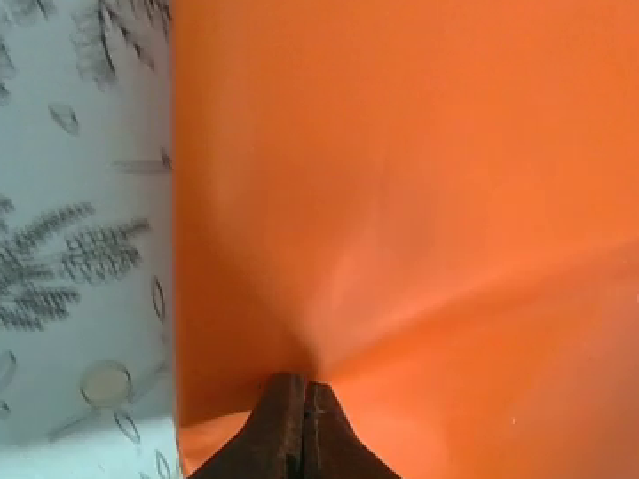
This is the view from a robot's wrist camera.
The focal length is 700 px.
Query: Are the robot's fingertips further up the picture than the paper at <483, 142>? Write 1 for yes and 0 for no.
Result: 0
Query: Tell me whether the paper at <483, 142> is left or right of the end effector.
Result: Right
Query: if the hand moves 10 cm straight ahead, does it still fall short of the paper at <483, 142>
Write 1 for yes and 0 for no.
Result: 0
